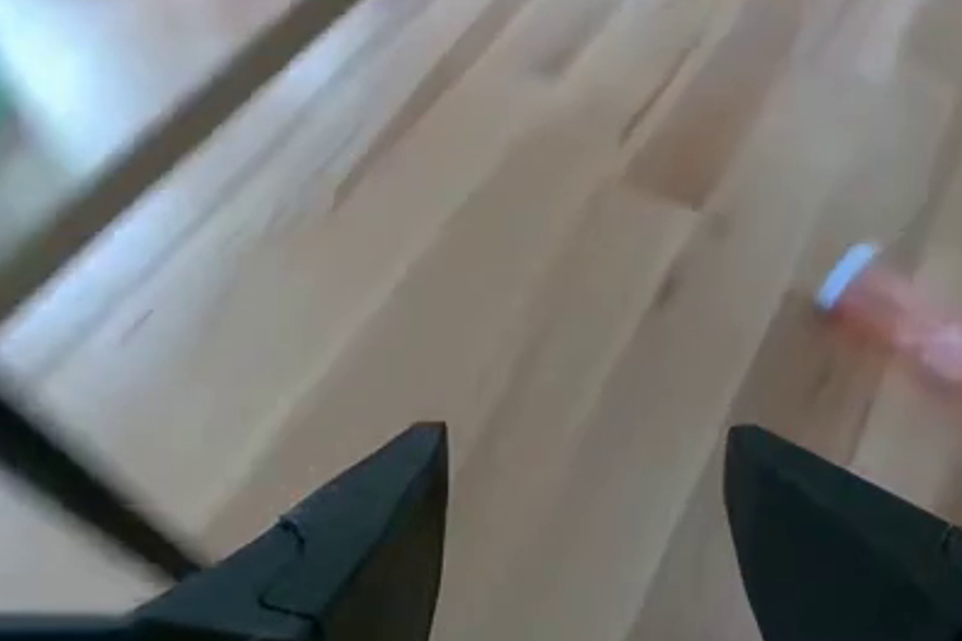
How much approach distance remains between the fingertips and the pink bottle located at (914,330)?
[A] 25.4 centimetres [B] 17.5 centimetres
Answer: [B] 17.5 centimetres
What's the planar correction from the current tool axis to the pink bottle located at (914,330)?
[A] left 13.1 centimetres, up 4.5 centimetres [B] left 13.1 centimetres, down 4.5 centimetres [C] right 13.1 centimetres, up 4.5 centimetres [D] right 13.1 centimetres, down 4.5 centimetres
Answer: [D] right 13.1 centimetres, down 4.5 centimetres
